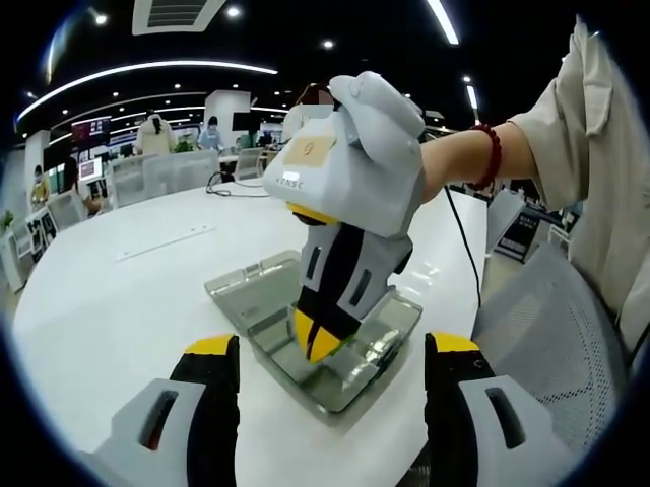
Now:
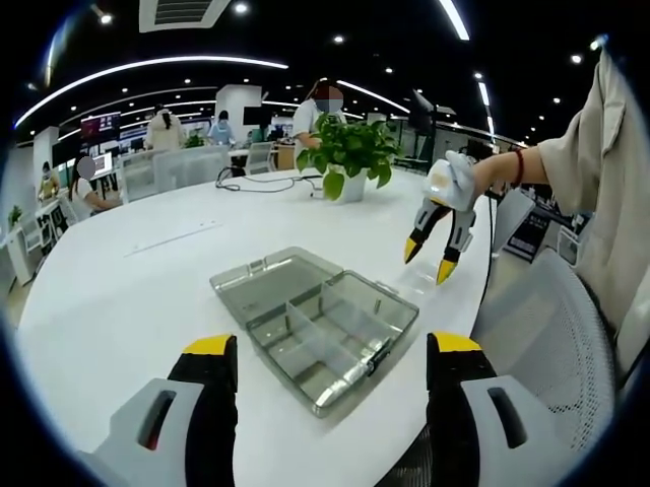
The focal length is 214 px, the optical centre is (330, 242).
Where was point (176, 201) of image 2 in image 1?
[166, 206]
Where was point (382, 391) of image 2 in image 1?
[391, 392]
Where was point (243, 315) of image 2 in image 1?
[242, 321]
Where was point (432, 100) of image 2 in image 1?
[420, 105]
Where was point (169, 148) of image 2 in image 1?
[159, 153]
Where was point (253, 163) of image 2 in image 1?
[242, 169]
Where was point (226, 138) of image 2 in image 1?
[215, 144]
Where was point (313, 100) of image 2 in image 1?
[303, 106]
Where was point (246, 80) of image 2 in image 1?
[235, 86]
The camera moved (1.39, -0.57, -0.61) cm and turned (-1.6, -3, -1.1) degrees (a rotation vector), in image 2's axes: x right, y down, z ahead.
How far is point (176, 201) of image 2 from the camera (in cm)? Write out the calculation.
Same point in image 1: (166, 206)
Lens distortion: too large to triangulate
Depth ~ 67.6 cm
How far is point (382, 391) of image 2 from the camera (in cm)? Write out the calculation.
Same point in image 1: (391, 392)
Lens distortion: too large to triangulate
Depth ~ 17.8 cm
